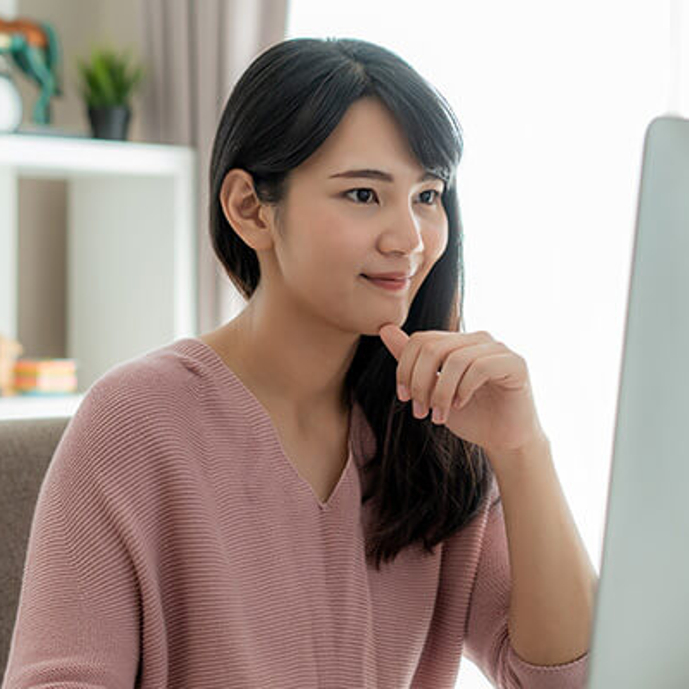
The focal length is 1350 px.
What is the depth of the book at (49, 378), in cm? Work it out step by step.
Endpoints: (12, 376), (77, 376)
Real size ≈ 13.0 cm
Size in the image = 77 − 12 = 65 px
Depth = focal length × real size / size in the image = 1350 × 13.0 / 65 = 270.0 cm
